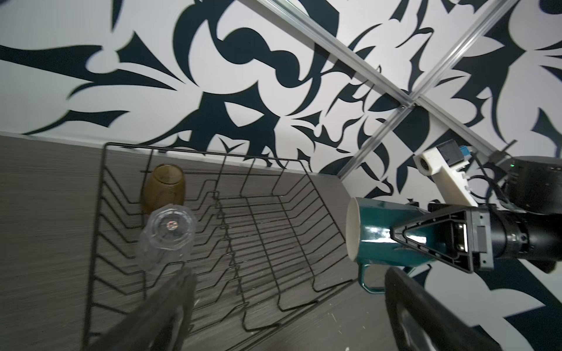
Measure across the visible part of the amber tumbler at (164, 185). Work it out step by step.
True size ≈ 7.6 cm
Edges: (141, 192), (184, 181)
Size in pixels = √((184 - 141)² + (192 - 181)²) = 44 px
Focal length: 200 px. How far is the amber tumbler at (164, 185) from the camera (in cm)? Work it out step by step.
Distance from the camera = focal length × true size / size in pixels = 200 × 7.6 / 44 = 34.5 cm
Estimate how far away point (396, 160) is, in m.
0.824
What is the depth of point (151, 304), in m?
0.070
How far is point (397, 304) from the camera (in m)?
0.081
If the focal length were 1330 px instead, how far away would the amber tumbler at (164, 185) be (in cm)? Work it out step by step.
Distance from the camera = focal length × true size / size in pixels = 1330 × 7.6 / 44 = 229.7 cm
